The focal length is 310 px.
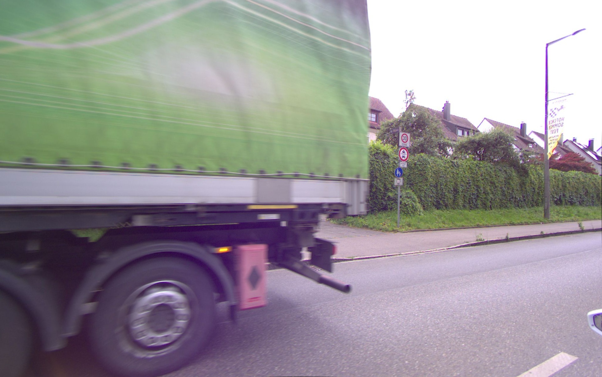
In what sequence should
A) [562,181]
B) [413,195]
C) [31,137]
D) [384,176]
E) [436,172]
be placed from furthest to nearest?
1. [562,181]
2. [436,172]
3. [413,195]
4. [384,176]
5. [31,137]

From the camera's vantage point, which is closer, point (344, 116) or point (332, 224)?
point (344, 116)

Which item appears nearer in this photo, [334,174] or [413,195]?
[334,174]

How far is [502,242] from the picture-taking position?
436 inches

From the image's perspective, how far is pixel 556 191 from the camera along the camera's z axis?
2531cm

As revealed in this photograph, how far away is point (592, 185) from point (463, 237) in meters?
27.5

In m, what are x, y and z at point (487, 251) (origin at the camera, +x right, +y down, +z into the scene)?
(5.41, 1.72, 9.10)

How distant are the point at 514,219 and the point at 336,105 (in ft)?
59.4

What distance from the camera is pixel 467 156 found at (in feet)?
64.3

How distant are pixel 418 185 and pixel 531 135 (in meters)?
52.5

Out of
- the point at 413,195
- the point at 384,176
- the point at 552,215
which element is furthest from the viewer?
the point at 552,215

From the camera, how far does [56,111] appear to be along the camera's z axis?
2188 mm

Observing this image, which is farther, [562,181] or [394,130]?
[562,181]

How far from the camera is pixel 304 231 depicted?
4.07 m

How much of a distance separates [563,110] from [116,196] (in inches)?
946

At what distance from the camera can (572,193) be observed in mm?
26969

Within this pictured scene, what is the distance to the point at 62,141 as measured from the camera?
7.21ft

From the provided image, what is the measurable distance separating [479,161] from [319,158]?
19.8 meters

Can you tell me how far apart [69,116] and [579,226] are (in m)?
20.6

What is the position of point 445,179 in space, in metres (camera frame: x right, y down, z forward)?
(7.99, -0.59, 17.40)

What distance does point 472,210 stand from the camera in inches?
684

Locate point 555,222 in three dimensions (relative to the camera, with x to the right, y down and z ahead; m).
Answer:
(14.37, 1.75, 17.57)

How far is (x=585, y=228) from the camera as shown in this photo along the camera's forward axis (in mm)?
15832
